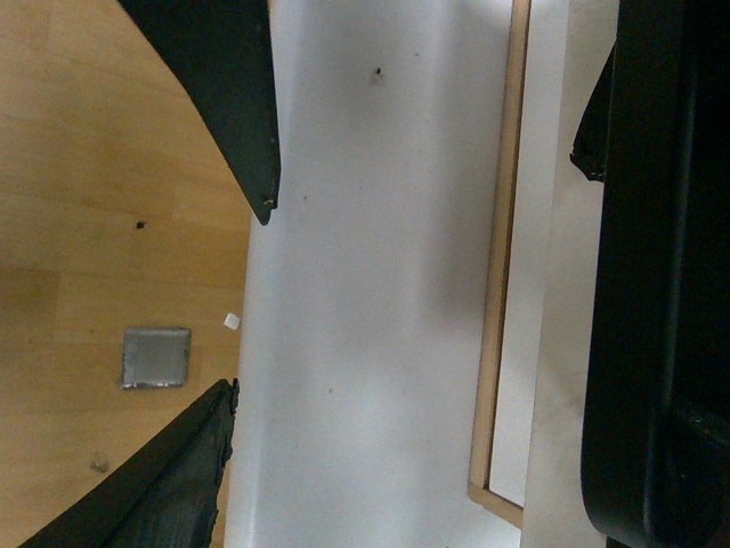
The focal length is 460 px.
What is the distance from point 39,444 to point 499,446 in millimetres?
857

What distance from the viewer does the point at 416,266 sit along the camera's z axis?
27.2cm

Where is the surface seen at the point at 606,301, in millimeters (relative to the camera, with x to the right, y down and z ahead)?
(46, 4, 86)

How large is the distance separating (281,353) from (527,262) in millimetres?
163

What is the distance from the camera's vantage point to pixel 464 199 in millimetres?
295

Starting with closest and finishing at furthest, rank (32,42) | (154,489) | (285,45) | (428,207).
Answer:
(154,489) → (285,45) → (428,207) → (32,42)

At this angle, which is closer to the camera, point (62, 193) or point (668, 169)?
point (668, 169)

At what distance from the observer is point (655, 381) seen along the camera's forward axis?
7.9 cm

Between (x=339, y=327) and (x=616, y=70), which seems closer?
(x=616, y=70)

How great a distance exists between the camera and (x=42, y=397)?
0.802 meters

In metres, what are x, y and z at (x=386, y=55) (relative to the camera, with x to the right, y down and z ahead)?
(0.012, -0.127, 0.257)

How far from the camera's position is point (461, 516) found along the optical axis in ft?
0.984

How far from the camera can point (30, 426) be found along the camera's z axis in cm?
79.3

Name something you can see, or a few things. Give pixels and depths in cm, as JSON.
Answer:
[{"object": "plain white panel", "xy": [376, 287], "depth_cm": 25.6}]

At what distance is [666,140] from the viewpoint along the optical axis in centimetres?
7.9

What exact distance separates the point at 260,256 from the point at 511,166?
0.182 meters

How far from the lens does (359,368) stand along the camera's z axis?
25.1cm

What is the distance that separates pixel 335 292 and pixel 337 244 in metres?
0.025
